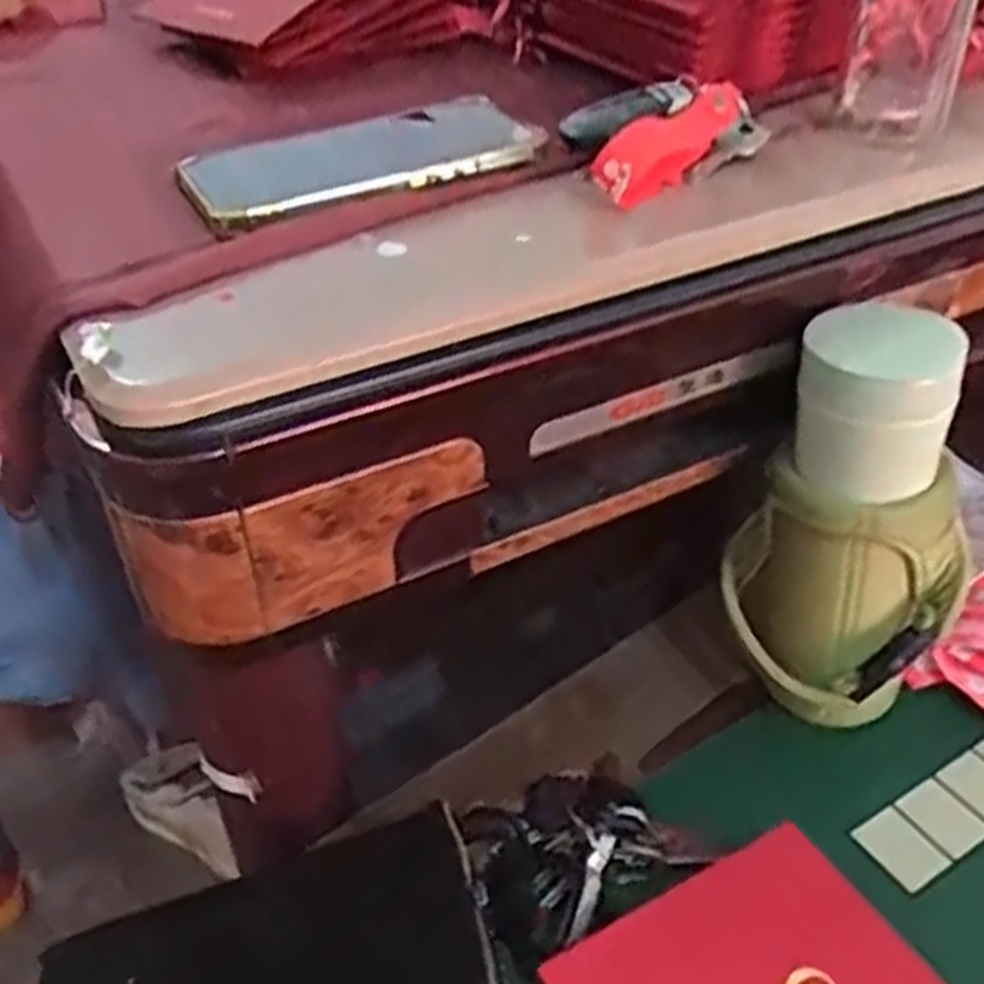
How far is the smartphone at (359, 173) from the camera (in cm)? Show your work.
Edge pixels: (190, 201), (540, 126)
Real size parallel to the image plane ≈ 16.8 cm
Apparent size = √((540 − 190)² + (201 − 126)²) = 358 px
Focal length ≈ 1030 px
Distance = focal length × real size ÷ apparent size = 1030 × 16.8 ÷ 358 = 48.3 cm
